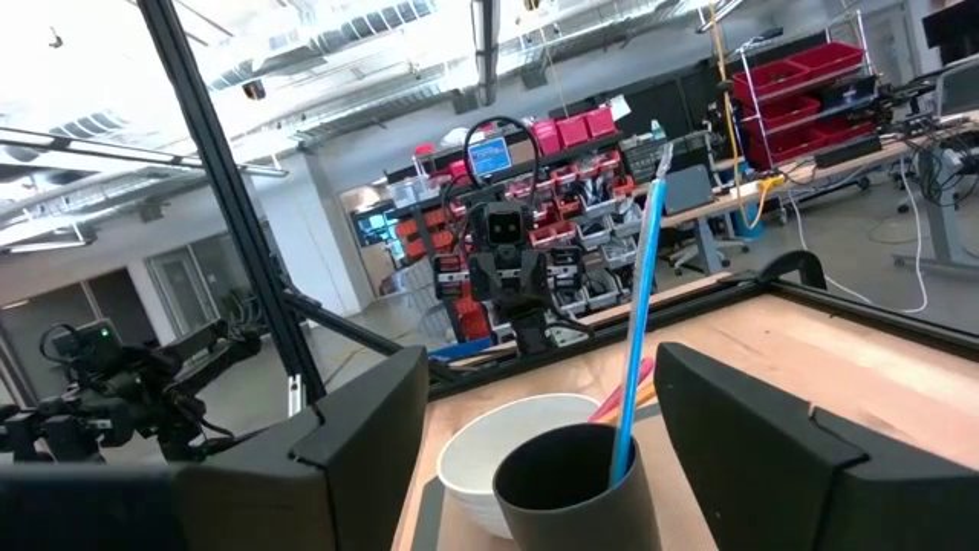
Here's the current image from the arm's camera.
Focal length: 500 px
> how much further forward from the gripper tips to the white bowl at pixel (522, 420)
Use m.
0.304 metres
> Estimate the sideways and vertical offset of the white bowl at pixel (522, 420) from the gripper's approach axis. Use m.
0.019 metres right, 0.240 metres down
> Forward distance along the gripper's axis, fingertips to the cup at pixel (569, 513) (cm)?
7.2 centimetres
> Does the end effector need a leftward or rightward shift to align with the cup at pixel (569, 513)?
Right
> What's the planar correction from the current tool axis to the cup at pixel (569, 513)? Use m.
0.024 metres right, 0.118 metres down
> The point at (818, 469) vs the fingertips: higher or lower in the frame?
Lower
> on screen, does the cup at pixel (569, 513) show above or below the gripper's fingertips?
Below
